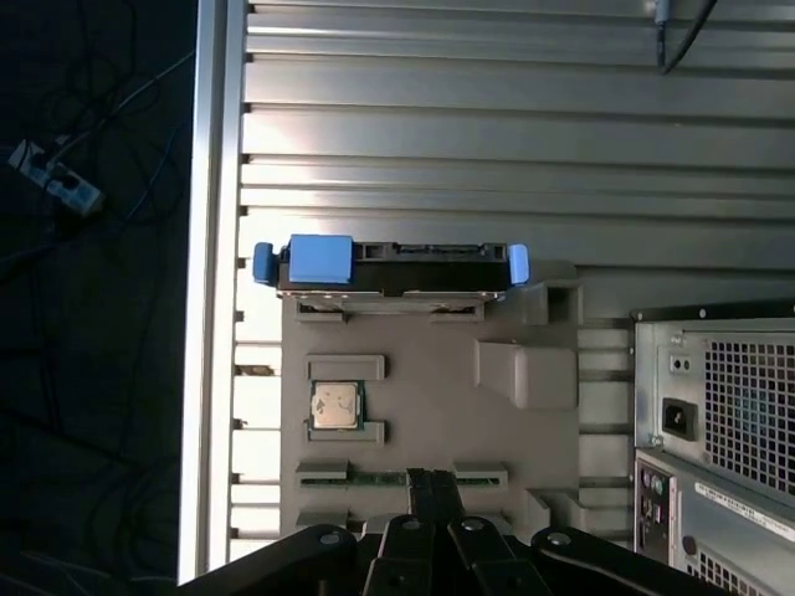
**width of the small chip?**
3.5 cm

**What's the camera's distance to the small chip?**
34.8 cm

